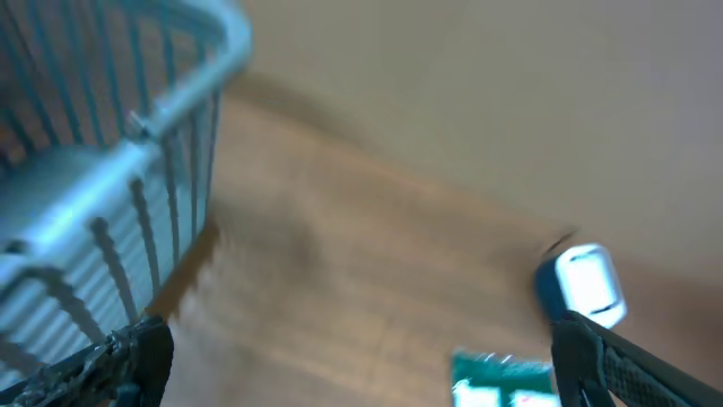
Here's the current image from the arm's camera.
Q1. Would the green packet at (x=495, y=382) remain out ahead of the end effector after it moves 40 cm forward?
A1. no

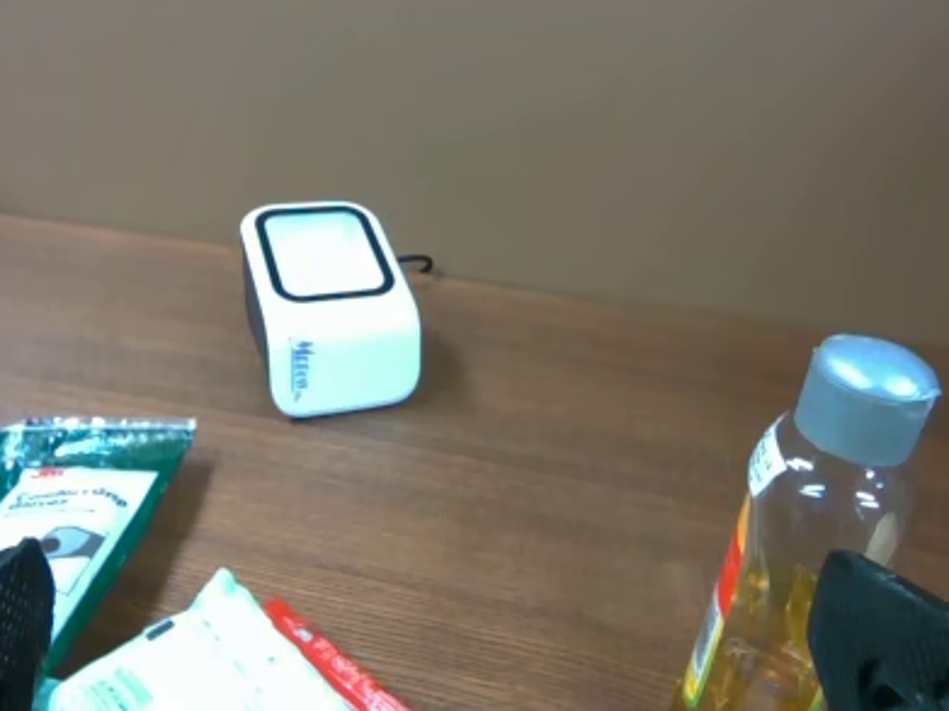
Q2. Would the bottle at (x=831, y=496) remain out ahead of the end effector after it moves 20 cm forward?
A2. no

